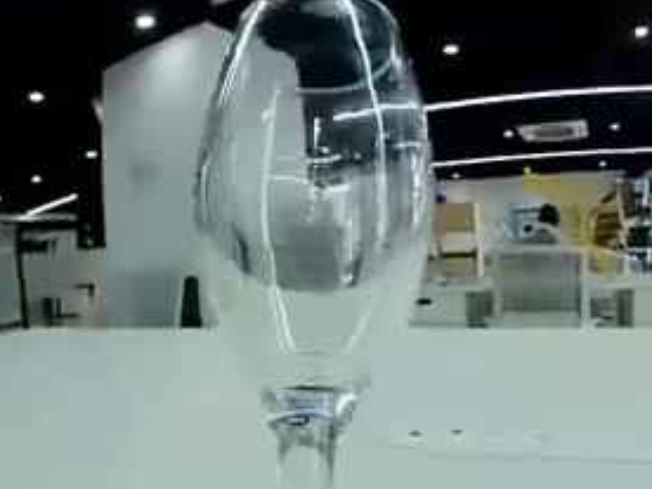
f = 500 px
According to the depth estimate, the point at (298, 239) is 4.0 inches from the camera.
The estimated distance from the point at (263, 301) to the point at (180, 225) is 113.8 inches.
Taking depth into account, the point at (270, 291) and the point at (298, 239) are 0.5 inches apart.
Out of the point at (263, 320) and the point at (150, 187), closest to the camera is the point at (263, 320).
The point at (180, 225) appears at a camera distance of 112.8 inches.
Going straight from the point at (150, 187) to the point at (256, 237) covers 123.1 inches.
